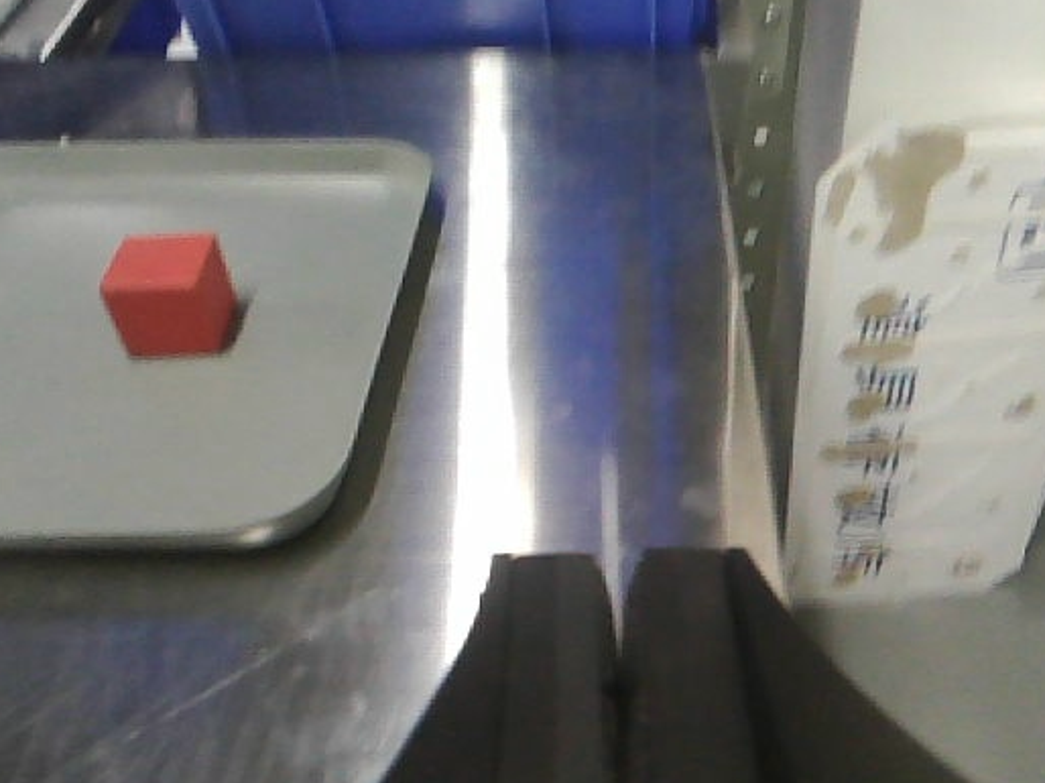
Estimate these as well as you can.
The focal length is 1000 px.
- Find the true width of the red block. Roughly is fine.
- The real width of the red block is roughly 5 cm.
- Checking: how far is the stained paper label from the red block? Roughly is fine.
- The stained paper label and the red block sit about 76 cm from each other.
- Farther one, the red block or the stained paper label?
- Seen from the camera, of the red block and the stained paper label the further one is the stained paper label.
